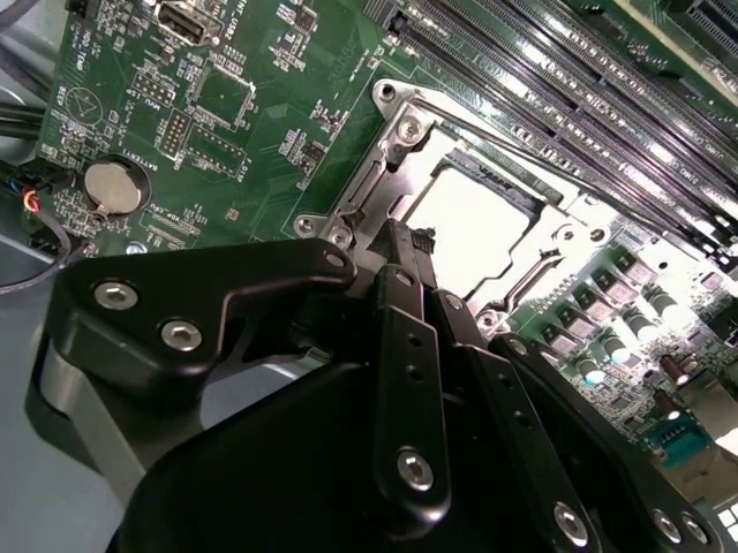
proximity winner the spot at column 458, row 269 vs the spot at column 579, row 403:
The spot at column 579, row 403
camera range gap the spot at column 345, row 69 over the spot at column 264, row 439:
7.9 cm
viewer distance to the spot at column 648, row 504:
7.8 cm
